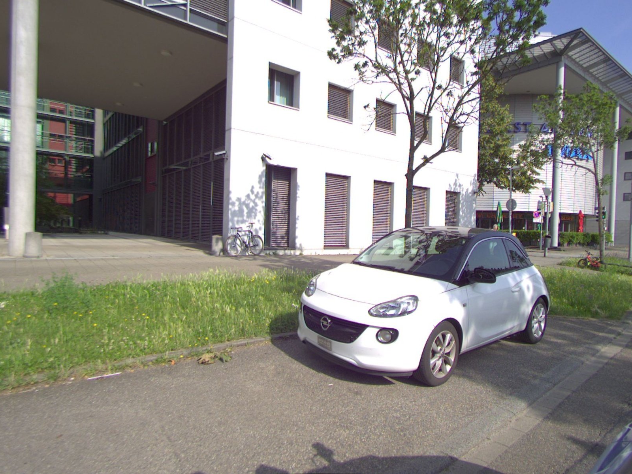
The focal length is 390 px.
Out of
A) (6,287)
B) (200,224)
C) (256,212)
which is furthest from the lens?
(200,224)

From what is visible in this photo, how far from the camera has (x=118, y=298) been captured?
213 inches

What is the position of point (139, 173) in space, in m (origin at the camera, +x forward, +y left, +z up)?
(28.44, 12.70, 4.38)

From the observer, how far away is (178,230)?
21941 mm

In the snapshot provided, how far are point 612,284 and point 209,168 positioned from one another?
15898 mm

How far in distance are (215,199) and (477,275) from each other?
15.2 meters

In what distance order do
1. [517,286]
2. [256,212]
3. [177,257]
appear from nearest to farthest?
[517,286] → [177,257] → [256,212]

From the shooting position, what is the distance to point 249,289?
6388 millimetres

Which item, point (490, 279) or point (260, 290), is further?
point (260, 290)

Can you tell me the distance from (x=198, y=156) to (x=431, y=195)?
11.7 metres

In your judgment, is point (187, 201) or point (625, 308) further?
point (187, 201)

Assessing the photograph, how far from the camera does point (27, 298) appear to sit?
17.1 ft

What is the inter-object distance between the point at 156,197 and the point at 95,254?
45.4ft

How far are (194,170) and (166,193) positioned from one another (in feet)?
14.1

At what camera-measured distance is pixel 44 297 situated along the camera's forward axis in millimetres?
4825

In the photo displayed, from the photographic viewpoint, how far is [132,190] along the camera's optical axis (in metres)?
29.6

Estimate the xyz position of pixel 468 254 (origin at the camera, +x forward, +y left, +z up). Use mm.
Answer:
(4172, -1634, -182)

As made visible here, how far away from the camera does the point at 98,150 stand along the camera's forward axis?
4033 cm

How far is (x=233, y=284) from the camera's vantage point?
20.7 ft

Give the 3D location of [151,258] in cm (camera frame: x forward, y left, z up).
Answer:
(1089, 452, -57)

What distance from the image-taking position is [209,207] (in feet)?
59.8

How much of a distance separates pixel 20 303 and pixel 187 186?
53.7 feet

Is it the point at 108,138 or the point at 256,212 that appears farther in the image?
the point at 108,138
